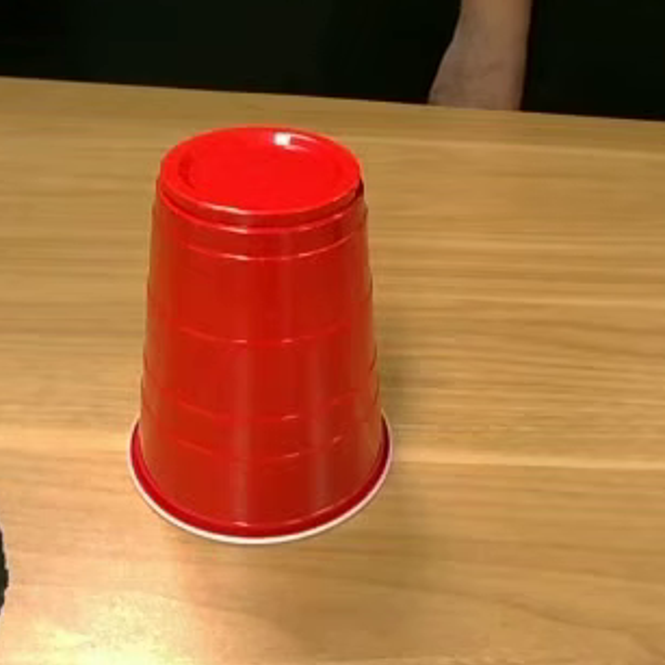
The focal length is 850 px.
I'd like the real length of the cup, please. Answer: 13.4 centimeters.
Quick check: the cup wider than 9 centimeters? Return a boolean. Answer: False
